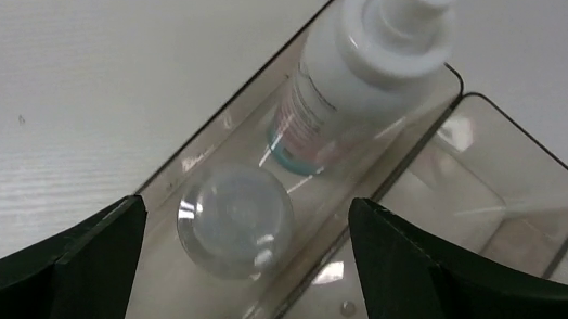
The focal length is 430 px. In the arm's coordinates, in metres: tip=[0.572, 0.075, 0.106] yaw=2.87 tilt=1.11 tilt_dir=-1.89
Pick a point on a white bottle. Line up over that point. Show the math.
White bottle: at (374, 48)
Where the gripper would land: (244, 206)
Offset right in the image ≈ 0.032 m
Offset up in the image ≈ 0.037 m
Image right, in the arm's axes = (cos(yaw), sin(yaw)) = (cos(2.87), sin(2.87)) = (-0.963, 0.268)
Image up, in the arm's axes = (-sin(yaw), cos(yaw)) = (-0.268, -0.963)
Move = offset right * image right + offset up * image up = 0.032 * (-0.963, 0.268) + 0.037 * (-0.268, -0.963) = (-0.041, -0.027) m
New position = tip + move = (0.572, 0.075) + (-0.041, -0.027) = (0.531, 0.048) m
Length of the move = sqrt((-0.041)^2 + (-0.027)^2) = 0.049 m
Lined up before moving (within 0.02 m)? 0.049 >= 0.02, so no
